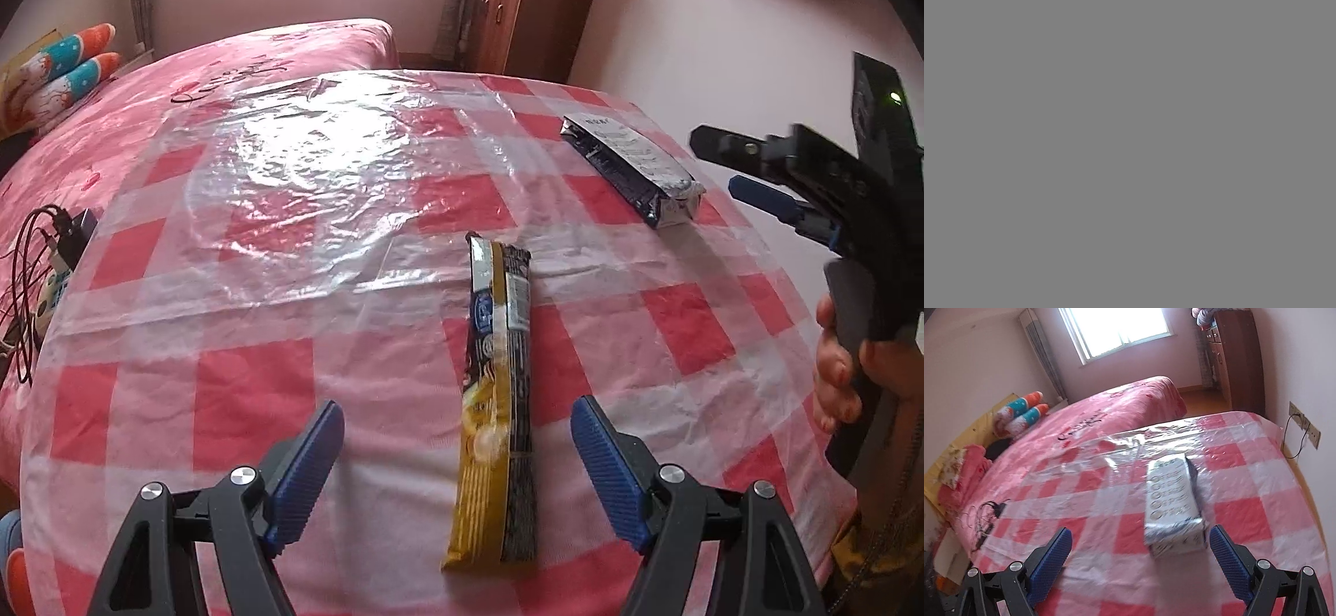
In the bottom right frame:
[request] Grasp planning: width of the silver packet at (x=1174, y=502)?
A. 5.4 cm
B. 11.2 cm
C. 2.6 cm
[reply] A
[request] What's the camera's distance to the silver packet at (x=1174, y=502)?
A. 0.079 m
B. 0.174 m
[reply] B
